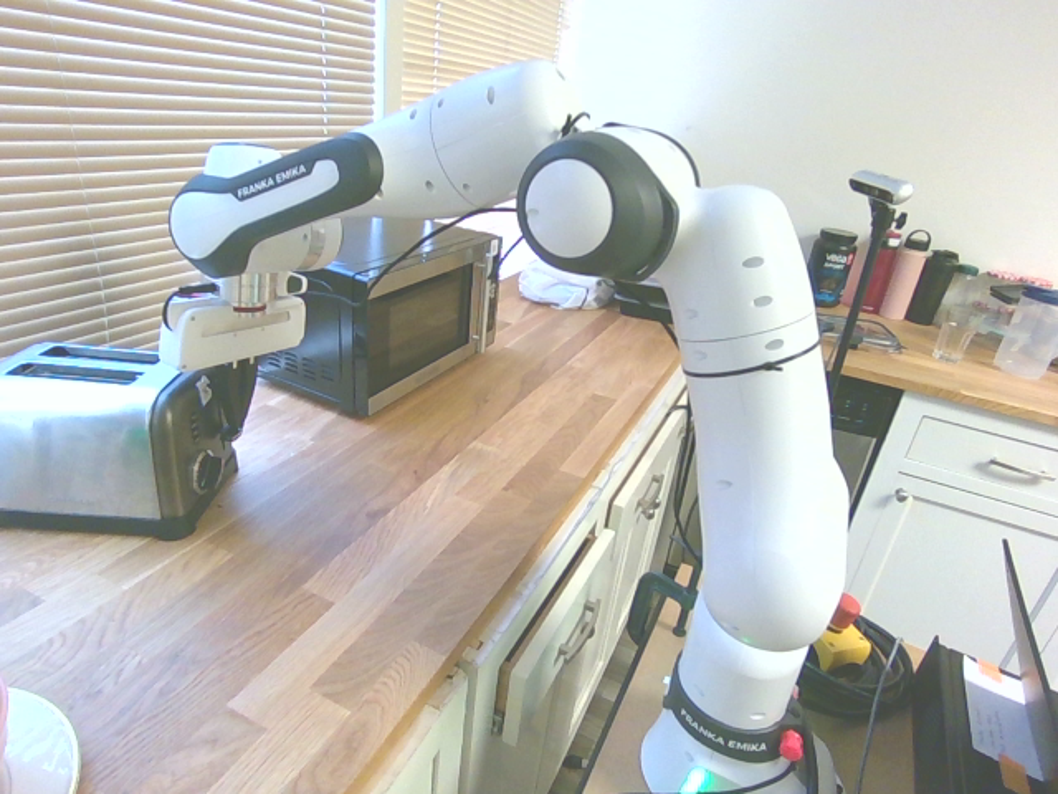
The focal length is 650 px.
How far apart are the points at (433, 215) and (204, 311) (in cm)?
32.1
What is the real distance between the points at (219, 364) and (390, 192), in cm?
38.3
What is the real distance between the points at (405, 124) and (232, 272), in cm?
23.7
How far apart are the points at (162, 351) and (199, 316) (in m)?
0.056
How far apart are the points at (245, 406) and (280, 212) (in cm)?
35.1
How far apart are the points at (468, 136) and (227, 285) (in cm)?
38.4
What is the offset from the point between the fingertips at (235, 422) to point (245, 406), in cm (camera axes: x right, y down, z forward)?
1.6, -2.2, -0.8
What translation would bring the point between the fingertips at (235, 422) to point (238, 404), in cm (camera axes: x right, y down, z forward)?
1.3, -2.4, -1.9
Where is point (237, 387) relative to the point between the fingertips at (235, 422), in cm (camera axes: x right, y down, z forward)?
1.6, -4.6, -3.0
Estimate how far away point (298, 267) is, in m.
0.725
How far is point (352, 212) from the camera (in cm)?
59.4
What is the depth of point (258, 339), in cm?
83.6
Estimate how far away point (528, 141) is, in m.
0.528
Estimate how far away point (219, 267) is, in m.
0.642
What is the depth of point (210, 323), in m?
0.765
